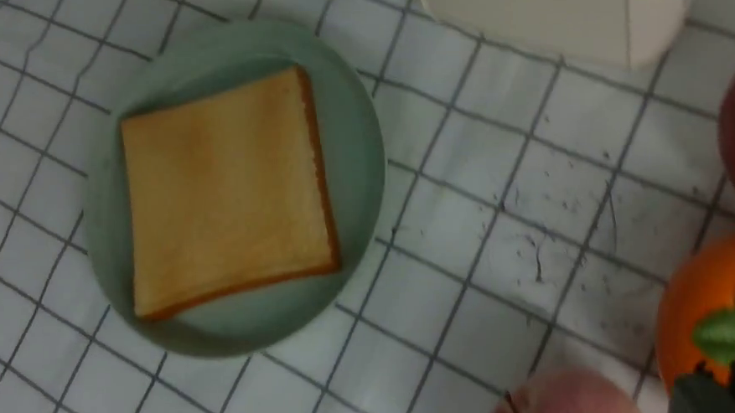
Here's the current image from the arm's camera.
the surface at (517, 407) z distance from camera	30.7 cm
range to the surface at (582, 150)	37.4 cm
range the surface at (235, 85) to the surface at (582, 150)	20.2 cm
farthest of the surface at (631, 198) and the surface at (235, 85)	The surface at (235, 85)
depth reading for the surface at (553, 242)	36.7 cm
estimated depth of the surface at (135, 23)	51.1 cm
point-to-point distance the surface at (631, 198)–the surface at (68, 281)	33.3 cm
